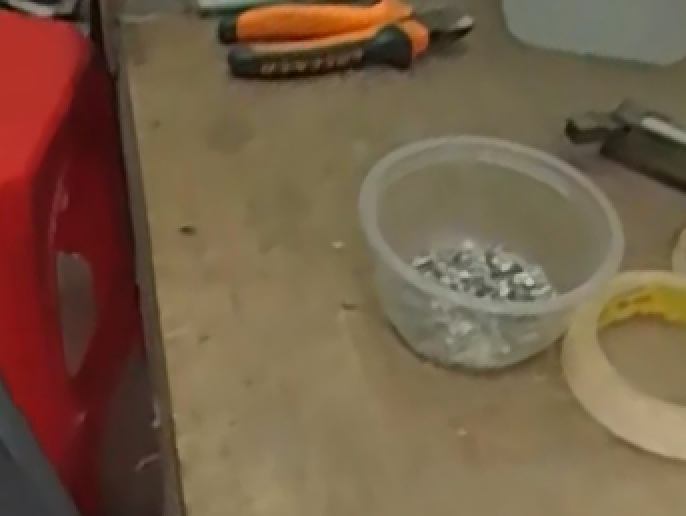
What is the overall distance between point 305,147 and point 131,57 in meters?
0.11

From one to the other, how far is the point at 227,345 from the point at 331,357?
0.05m

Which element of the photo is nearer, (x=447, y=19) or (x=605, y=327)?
(x=605, y=327)

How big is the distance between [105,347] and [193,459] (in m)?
0.78

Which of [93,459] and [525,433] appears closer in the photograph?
[525,433]

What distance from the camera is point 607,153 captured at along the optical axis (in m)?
0.68

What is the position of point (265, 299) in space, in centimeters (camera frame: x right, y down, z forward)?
(-3.6, 1.9, 57.4)

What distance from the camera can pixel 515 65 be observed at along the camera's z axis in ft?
2.41

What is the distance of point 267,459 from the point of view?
50.8 cm

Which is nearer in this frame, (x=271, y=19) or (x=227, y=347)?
(x=227, y=347)

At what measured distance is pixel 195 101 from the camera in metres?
0.67

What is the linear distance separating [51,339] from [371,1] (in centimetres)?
60.2

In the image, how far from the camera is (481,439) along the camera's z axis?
1.738 ft

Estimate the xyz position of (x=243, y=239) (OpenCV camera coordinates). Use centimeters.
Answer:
(-4.8, -0.9, 59.4)

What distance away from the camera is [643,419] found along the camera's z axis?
0.53 meters

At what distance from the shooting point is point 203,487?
489 millimetres

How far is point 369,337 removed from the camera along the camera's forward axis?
567 millimetres

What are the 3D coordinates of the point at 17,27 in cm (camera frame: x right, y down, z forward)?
(-33.2, -23.5, 125.4)

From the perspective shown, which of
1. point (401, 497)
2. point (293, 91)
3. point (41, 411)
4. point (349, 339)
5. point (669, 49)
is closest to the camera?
point (401, 497)

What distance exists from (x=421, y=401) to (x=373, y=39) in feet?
0.80

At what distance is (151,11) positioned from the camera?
72.9 centimetres

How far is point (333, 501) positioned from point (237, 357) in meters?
0.08

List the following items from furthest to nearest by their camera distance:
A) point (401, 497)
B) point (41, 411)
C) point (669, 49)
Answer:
1. point (41, 411)
2. point (669, 49)
3. point (401, 497)
